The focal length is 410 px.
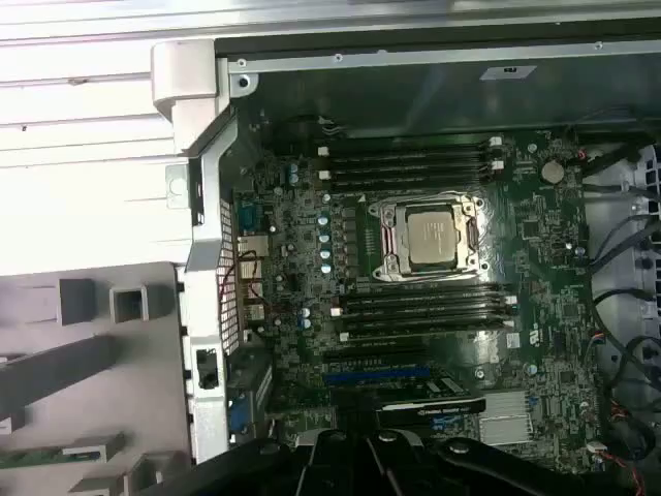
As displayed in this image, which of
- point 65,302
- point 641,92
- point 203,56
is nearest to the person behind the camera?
point 203,56

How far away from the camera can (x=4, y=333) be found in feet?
1.176

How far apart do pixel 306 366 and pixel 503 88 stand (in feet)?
0.860

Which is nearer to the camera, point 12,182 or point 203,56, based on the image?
point 203,56

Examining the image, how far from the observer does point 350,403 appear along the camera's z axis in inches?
6.02

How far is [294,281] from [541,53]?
23.6 centimetres

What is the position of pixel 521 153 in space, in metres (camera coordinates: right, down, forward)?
(0.171, -0.089, 0.364)

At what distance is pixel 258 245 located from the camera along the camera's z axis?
326mm

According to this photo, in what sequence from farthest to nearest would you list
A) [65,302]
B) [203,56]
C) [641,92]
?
1. [65,302]
2. [641,92]
3. [203,56]

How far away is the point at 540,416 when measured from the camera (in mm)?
356

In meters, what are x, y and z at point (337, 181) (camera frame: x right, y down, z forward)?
(0.006, -0.062, 0.356)

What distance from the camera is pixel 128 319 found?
34.2 centimetres

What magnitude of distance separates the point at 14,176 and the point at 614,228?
548mm

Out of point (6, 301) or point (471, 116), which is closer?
point (471, 116)

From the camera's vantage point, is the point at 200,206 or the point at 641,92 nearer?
the point at 200,206

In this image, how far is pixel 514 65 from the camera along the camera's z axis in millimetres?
237

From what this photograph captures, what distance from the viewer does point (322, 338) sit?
35.4 cm

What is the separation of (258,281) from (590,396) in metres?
0.308

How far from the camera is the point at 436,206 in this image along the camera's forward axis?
35.5cm

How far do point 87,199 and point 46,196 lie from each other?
0.122ft

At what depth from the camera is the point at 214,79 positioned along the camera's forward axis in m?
0.208

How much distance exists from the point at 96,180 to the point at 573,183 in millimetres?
434

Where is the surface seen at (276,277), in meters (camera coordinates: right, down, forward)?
(-0.046, 0.021, 0.350)
